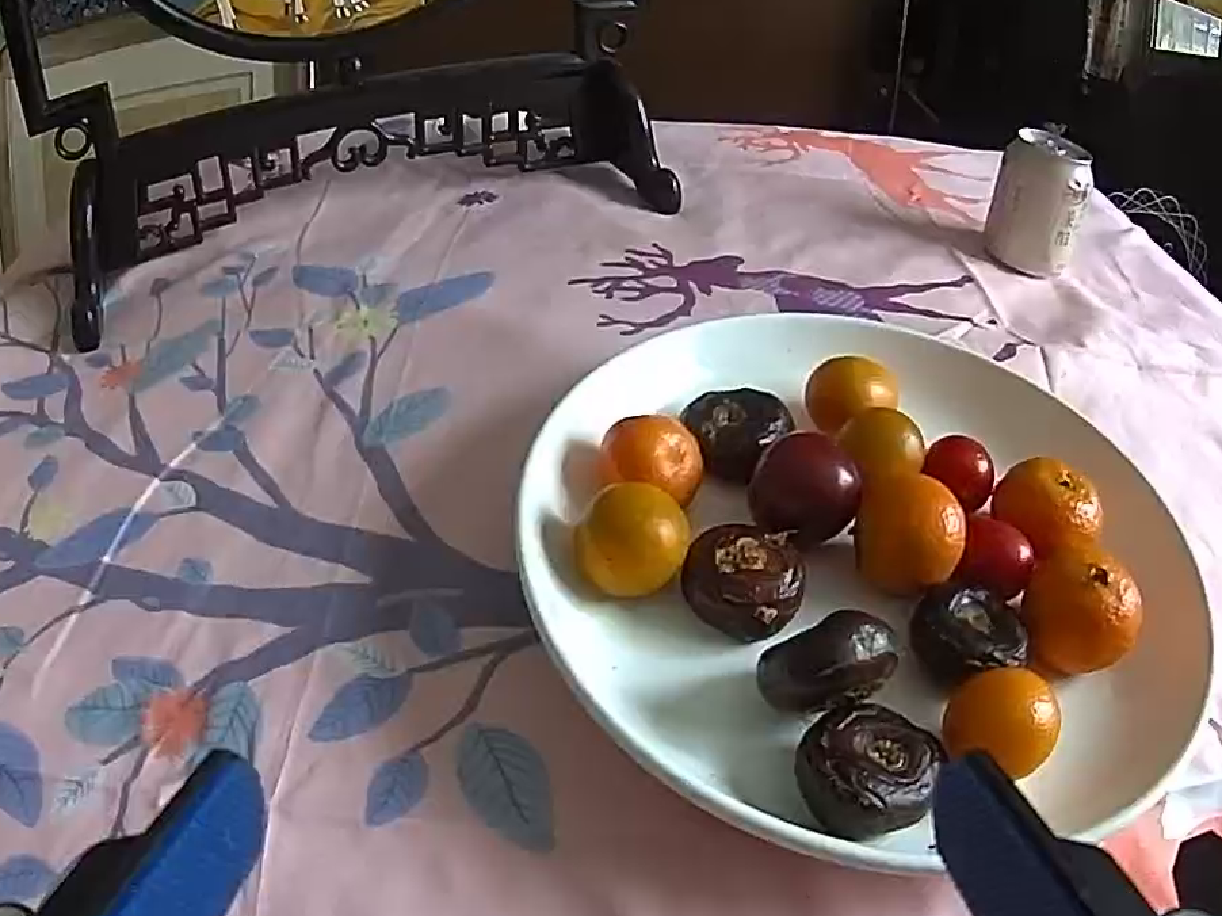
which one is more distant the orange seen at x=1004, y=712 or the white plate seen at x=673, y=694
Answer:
The white plate
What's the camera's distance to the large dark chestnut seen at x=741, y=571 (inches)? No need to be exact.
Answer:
10 inches
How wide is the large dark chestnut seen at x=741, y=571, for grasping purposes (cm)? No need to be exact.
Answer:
4 centimetres
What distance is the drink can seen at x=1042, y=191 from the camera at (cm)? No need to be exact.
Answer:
45 centimetres
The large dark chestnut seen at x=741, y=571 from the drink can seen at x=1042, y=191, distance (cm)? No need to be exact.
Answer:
38 centimetres
